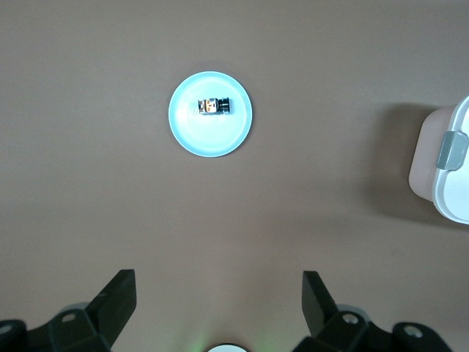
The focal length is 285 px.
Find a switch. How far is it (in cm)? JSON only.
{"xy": [214, 105], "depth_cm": 61.1}
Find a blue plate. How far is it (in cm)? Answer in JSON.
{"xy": [210, 139], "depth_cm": 64.5}
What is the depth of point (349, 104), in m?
0.622
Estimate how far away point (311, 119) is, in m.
0.632
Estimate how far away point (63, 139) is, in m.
0.669
